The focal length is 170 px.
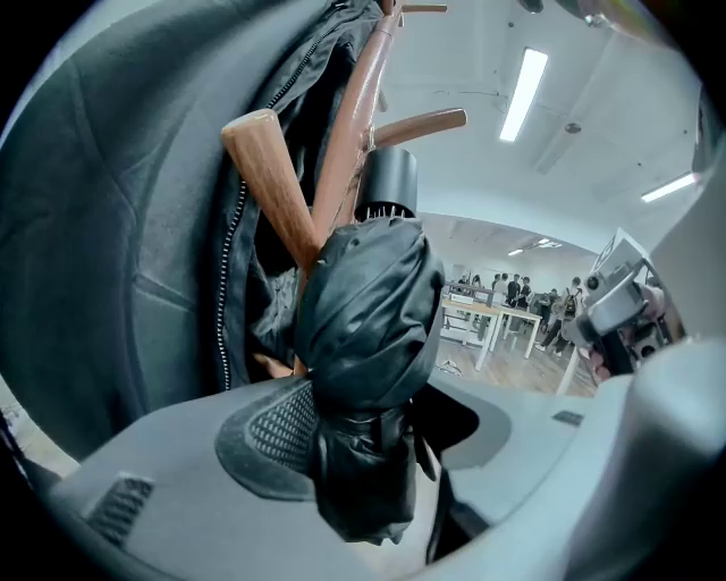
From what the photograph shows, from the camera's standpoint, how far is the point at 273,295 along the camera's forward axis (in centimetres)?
13.9

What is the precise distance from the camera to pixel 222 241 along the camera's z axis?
84 millimetres

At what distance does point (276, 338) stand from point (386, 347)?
10.4 cm

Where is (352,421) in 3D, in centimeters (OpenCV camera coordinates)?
(-0.8, 7.7, 8.4)

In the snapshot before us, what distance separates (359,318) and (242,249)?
0.08 metres

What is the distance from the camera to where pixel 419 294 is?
8.2 centimetres

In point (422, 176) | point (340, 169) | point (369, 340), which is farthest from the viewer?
point (422, 176)

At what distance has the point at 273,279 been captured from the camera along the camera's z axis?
14.1cm

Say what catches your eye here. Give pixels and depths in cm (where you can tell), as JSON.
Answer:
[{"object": "peg", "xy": [271, 180], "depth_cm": 4.9}, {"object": "pole", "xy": [353, 126]}, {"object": "umbrella", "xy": [363, 330], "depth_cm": 7.6}]

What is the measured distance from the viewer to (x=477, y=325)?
2.75 m

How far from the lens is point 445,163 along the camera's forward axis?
8.109ft

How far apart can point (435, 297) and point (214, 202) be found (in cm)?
14.0

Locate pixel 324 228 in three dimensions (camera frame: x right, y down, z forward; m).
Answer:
(-0.028, -0.042, 0.112)

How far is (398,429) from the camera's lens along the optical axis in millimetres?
85

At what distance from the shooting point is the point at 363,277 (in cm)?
8.1

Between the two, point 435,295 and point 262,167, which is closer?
point 262,167

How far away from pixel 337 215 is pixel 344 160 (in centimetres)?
4.3

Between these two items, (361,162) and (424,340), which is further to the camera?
(361,162)
